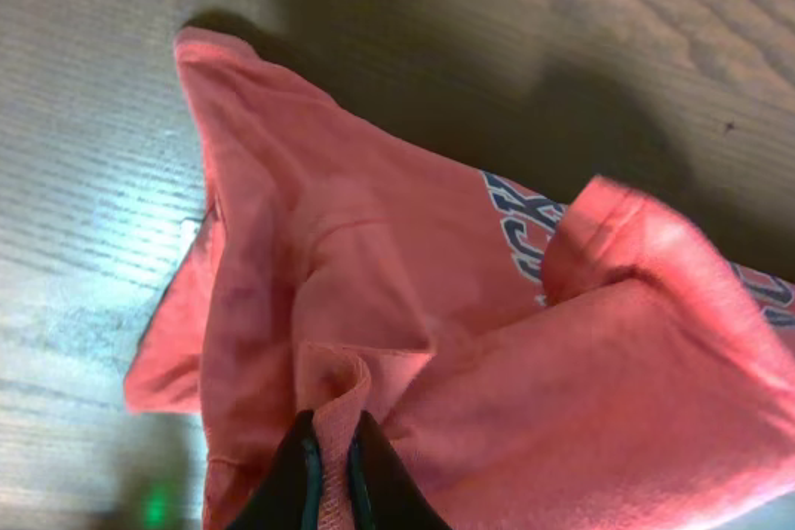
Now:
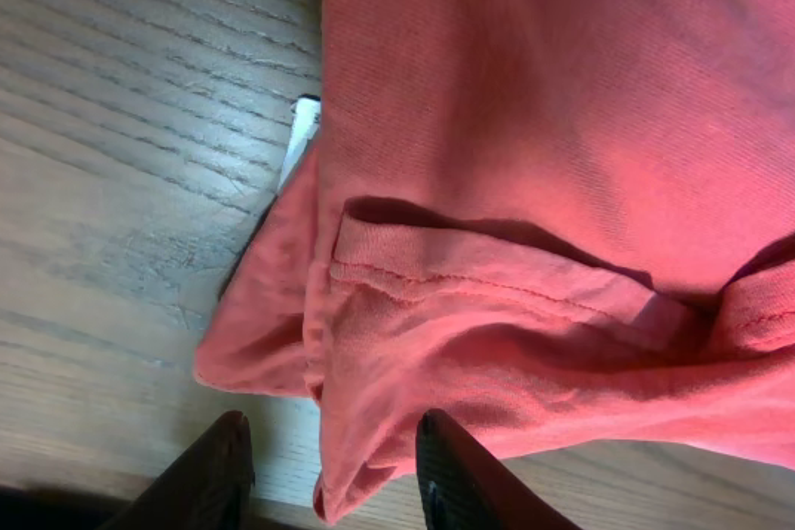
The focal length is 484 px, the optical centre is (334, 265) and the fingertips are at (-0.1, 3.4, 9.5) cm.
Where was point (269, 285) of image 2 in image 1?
[172, 334]
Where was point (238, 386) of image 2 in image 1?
[153, 405]
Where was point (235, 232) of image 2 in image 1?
[148, 303]
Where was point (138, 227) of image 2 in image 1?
[84, 306]
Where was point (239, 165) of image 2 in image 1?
[150, 261]
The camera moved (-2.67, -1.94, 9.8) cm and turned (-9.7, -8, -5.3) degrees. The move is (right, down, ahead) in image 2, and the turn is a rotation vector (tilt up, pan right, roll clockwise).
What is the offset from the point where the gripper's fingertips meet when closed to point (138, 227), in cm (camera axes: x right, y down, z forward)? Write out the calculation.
Same point in image 1: (84, 306)
Lens distortion: small, but there's too little parallax to triangulate reliably
Estimated depth ≈ 15.9 cm
Right of the camera = (x - centre x) · depth / focal length = (138 - 334) · 15.9 / 484 = -6.4 cm
Down from the camera = (y - centre y) · depth / focal length = (227 - 265) · 15.9 / 484 = -1.2 cm
From the fingertips = (right, down, depth) - fingertips = (-6.4, -1.2, 15.9) - (-0.1, 3.4, 9.5) = (-6.3, -4.6, 6.4) cm
Is that point where the fingertips would close? no
